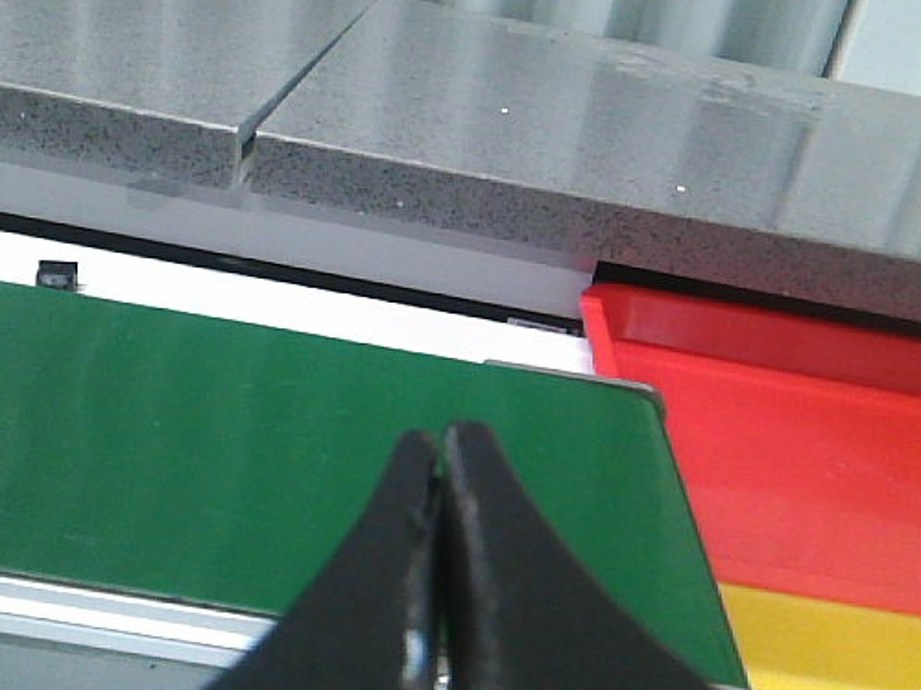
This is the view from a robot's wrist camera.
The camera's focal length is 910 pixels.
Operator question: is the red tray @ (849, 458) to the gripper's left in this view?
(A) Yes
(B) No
B
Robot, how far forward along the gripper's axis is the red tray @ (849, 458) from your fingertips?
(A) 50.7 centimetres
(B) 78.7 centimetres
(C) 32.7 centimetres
C
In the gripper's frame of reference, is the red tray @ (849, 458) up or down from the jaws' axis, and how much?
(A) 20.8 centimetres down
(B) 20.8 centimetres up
A
